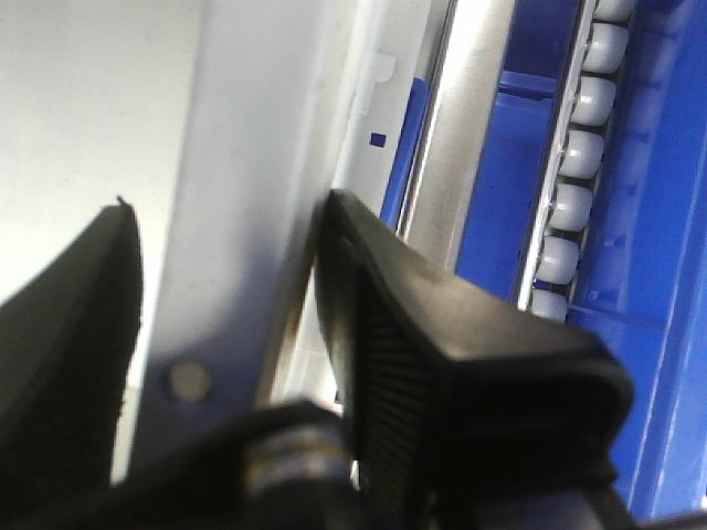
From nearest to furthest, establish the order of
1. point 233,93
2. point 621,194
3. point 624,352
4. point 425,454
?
point 425,454, point 233,93, point 624,352, point 621,194

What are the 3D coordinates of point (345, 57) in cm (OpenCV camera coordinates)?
(-0.1, -3.1, 9.0)

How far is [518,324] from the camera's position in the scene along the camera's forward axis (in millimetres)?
69

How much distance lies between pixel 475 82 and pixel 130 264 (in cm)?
22.9

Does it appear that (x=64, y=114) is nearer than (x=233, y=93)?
No

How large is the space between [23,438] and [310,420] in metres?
0.03

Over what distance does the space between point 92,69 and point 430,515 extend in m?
0.28

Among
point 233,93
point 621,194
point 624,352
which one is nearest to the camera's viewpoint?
point 233,93

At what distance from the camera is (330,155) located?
101 mm

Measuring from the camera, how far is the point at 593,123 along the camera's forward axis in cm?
33.9

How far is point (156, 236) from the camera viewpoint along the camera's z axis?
0.28 m

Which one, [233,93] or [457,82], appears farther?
[457,82]

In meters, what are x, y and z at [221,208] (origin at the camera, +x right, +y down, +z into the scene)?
(-0.020, -0.006, 0.084)

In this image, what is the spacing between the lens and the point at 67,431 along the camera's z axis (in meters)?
0.07

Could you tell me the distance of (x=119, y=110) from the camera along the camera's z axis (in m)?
0.28

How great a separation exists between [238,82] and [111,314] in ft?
0.15

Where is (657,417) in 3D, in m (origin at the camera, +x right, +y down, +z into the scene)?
(0.111, 0.062, 0.201)

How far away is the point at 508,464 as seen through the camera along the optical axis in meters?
0.06

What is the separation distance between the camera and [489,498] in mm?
60

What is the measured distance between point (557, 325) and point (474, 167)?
227 millimetres

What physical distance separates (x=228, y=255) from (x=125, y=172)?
218mm

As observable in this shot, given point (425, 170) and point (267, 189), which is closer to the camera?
point (267, 189)

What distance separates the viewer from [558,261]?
0.33 meters
